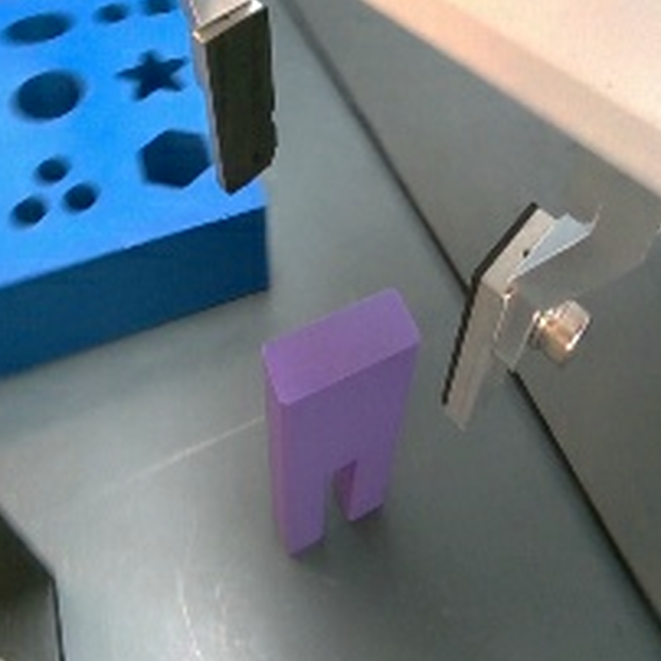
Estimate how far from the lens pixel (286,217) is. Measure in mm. Looks like 350 mm.
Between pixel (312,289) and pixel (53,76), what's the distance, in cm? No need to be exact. Somewhere around 20 cm.
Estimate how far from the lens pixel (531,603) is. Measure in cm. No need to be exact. Its depth is about 23 cm.
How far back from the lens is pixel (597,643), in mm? Pixel (597,643) sits about 227 mm away.
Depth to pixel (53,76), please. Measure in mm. About 335 mm from the camera.
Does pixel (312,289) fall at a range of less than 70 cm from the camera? yes
